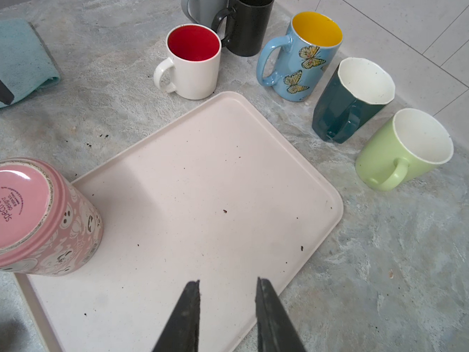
With focus locked on the green mug at (396, 155), does the pink mug at (17, 222) sit behind the focus or in front of the focus?
(A) in front of the focus (B) behind the focus
A
If a wiper moved leftward across the whole photo, which would it pass later, the pink mug at (17, 222) or the green mug at (396, 155)?
(A) the green mug (B) the pink mug
B
Suppose this picture is shown in a mirrored, selfie-style preview. Does the pink mug at (17, 222) appear on the right or left side of the green mug at (396, 155)?
(A) right (B) left
A
Which of the pink mug at (17, 222) or the green mug at (396, 155) could the wrist camera touch with a longer straight move?
(A) the pink mug (B) the green mug
B
